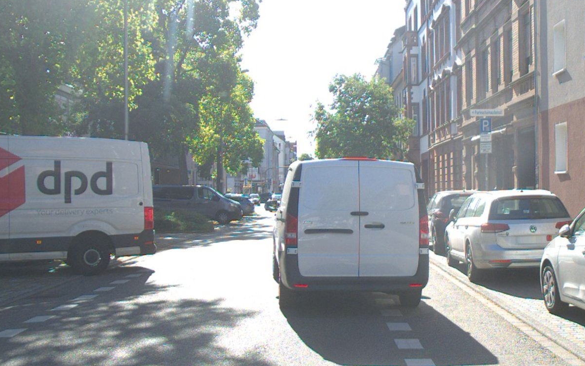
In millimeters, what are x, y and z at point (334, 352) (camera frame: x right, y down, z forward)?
(402, 1536, 7501)

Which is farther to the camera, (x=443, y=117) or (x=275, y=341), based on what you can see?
(x=443, y=117)

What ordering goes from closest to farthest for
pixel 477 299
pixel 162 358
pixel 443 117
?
pixel 162 358, pixel 477 299, pixel 443 117

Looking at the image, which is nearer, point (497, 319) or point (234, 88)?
point (497, 319)

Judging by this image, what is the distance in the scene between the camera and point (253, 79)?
166 ft

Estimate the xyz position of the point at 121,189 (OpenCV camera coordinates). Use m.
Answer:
(-3.33, 0.12, 15.91)

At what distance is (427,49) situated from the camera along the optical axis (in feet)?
167

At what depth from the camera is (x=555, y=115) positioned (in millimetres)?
23190

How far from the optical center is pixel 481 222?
12.8 m

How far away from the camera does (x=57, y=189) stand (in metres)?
15.5

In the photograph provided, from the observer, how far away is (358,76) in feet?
150

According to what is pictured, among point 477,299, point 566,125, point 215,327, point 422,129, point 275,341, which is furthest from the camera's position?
point 422,129

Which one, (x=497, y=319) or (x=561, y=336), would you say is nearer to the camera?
(x=561, y=336)

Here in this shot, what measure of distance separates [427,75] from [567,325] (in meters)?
43.3

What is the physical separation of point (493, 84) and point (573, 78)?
10836 mm

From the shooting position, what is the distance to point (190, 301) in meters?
11.0

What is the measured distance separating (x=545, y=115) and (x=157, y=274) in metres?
14.2

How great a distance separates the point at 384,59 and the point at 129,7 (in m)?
58.0

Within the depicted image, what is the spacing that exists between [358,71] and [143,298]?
35.8 m

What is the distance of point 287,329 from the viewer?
8.71 meters

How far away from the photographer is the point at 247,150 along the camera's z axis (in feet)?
202

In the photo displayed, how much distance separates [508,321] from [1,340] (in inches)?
226

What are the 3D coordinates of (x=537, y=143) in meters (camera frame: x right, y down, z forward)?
(7.79, -1.22, 24.61)
